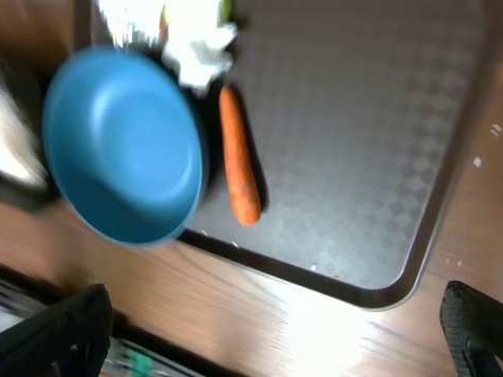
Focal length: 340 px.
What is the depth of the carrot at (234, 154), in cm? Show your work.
Physical span ≈ 13.1 cm
Edge pixels: (221, 91), (250, 224)
Span in the image = √((250 - 221)² + (224 - 91)²) = 136 px
Depth = focal length × physical span / span in the image = 340 × 13.1 / 136 = 32.8 cm
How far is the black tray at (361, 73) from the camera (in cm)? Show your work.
Physical span ≈ 20.8 cm
Edge pixels: (239, 88), (461, 162)
Span in the image = √((461 - 239)² + (162 - 88)²) = 234 px
Depth = focal length × physical span / span in the image = 340 × 20.8 / 234 = 30.2 cm
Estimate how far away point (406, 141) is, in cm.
28.9
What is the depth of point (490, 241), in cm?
28.7
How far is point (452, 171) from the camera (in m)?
0.28
